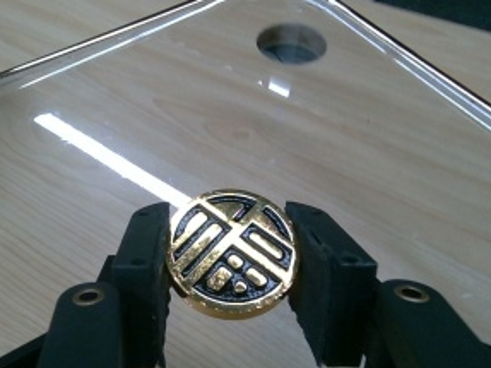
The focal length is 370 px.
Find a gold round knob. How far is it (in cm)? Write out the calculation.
Pixel: (231, 242)
Edges: (231, 190), (231, 319)
Size in the image = 319 − 190 = 129 px
Physical size ≈ 3.2 cm
Distance from the camera = focal length × physical size ÷ size in the image = 370 × 3.2 ÷ 129 = 9.2 cm
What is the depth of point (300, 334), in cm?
15.7
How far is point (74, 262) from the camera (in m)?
0.178
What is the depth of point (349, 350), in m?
0.076
